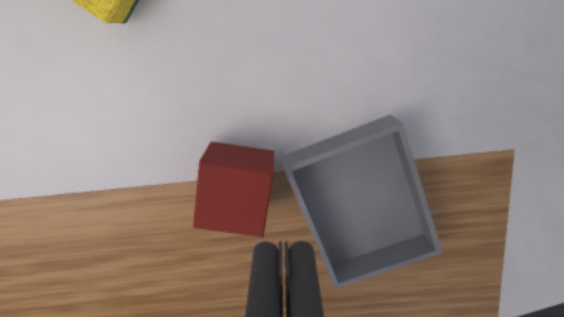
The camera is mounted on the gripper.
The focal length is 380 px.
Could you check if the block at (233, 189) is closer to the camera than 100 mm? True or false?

False

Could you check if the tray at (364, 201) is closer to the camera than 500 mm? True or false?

True

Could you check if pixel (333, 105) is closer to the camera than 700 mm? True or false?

True

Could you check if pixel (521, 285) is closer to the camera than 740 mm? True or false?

True

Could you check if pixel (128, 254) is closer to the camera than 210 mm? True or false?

False

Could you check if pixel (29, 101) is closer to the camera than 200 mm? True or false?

False

